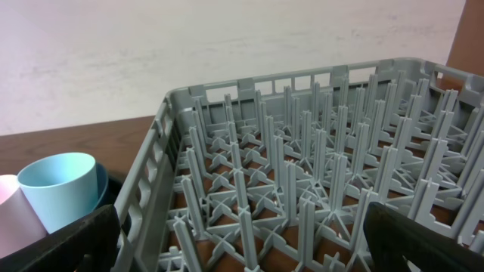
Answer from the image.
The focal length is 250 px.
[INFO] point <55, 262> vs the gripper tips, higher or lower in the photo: Lower.
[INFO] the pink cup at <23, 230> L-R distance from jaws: Left 24 centimetres.
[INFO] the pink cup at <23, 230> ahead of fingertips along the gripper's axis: 13 centimetres.
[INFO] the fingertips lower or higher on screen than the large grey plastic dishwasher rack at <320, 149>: Lower.
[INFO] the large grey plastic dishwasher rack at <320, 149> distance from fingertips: 25 centimetres.
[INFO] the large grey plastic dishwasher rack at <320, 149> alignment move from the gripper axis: Right 10 centimetres, down 8 centimetres.
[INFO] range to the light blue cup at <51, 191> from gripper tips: 26 centimetres.
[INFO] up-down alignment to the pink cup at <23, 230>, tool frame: Down 14 centimetres.
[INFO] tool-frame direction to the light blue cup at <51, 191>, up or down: Down.
